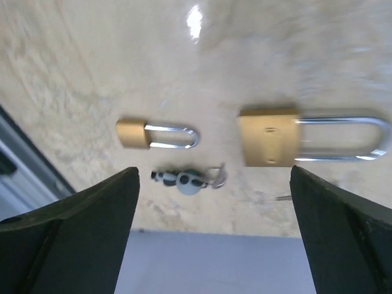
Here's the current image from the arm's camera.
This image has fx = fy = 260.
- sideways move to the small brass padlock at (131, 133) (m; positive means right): -0.08
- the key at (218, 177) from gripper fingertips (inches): 5
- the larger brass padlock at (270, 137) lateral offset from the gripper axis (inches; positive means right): +2
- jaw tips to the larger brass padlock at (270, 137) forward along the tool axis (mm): 52
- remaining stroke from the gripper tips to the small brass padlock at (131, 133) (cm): 8
